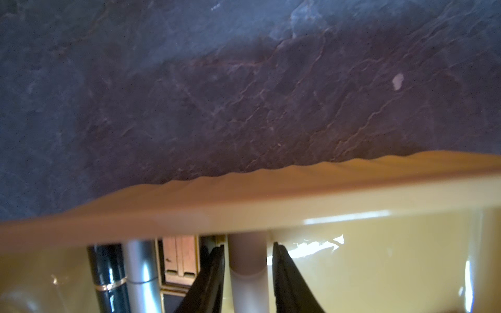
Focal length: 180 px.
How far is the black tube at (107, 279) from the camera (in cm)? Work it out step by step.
True size ≈ 1.6 cm
Edges: (93, 282), (125, 277)
Apparent size = √((125 − 93)² + (282 − 277)²) = 32 px
Distance from the camera = focal length × true size / apparent size = 180 × 1.6 / 32 = 9.0 cm
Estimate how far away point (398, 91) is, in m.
0.090
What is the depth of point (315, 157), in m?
0.098
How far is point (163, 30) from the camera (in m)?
0.090
